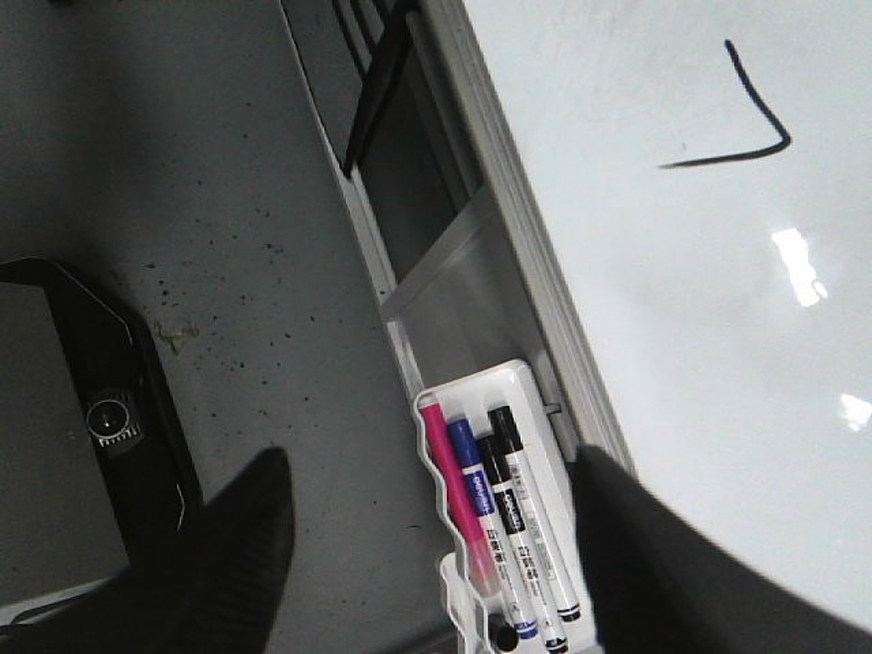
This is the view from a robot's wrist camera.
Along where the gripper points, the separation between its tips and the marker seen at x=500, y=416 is 302 mm.
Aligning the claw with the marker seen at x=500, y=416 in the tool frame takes 44 mm right and 155 mm down.
